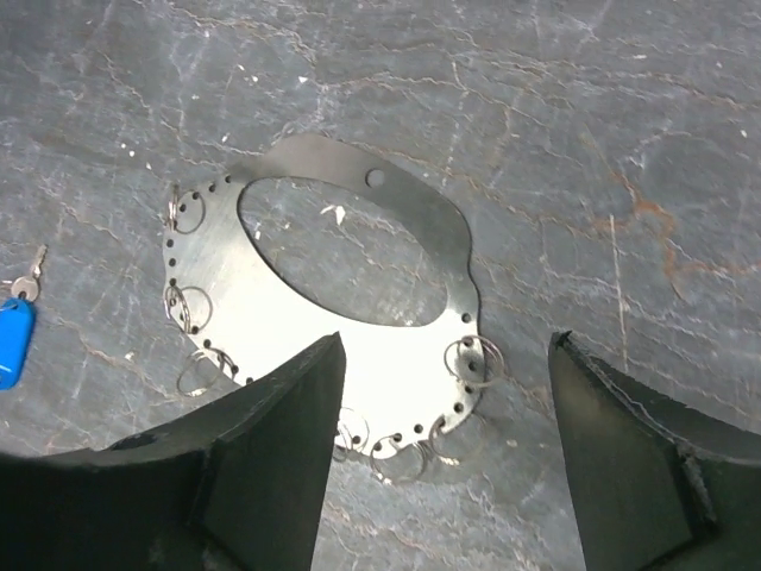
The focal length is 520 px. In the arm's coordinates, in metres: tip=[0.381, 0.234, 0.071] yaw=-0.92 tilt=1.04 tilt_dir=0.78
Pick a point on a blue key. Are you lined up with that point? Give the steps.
Blue key: at (14, 321)
Where the gripper would land, going straight down: (480, 349)
Error right in the picture ≈ -0.243 m
Error up in the picture ≈ 0.016 m
Picture right, in the arm's axes = (cos(yaw), sin(yaw)) = (cos(-0.92), sin(-0.92)) = (0.606, -0.796)
Picture up, in the arm's axes = (-sin(yaw), cos(yaw)) = (0.796, 0.606)
Move = error right × picture right + error up × picture up = -0.243 × (0.606, -0.796) + 0.016 × (0.796, 0.606) = (-0.135, 0.203) m
Target = tip + move = (0.381, 0.234) + (-0.135, 0.203) = (0.246, 0.437) m
Distance to move = √((-0.135)² + 0.203²) = 0.244 m
Lined up (within 0.02 m)? 0.244 ≥ 0.02, so no
